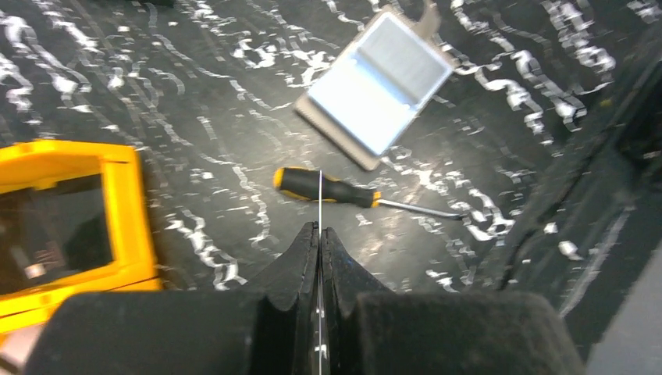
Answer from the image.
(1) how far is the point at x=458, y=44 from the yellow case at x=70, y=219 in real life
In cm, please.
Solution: About 43.9cm.
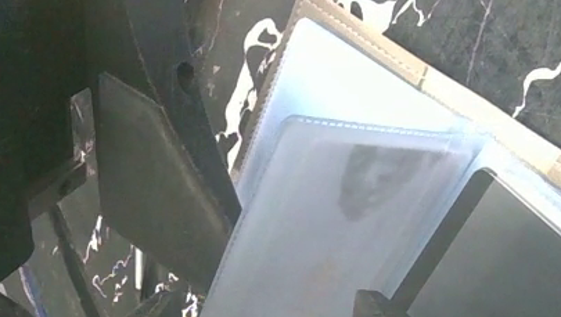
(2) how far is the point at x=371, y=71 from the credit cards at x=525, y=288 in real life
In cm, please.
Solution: About 7.9cm.
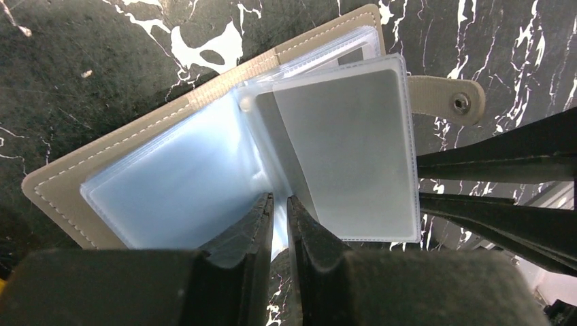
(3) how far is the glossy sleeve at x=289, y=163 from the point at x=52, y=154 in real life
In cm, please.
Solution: About 8.8cm.
